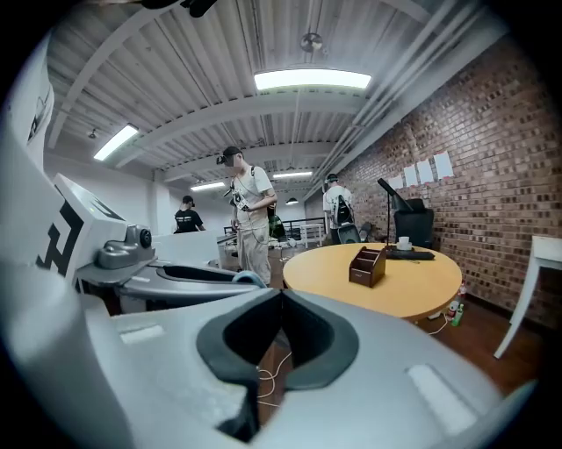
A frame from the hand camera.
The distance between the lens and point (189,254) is 0.9 metres.
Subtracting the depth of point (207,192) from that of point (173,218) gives -1.2 metres.
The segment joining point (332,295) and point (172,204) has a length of 5.2 metres.
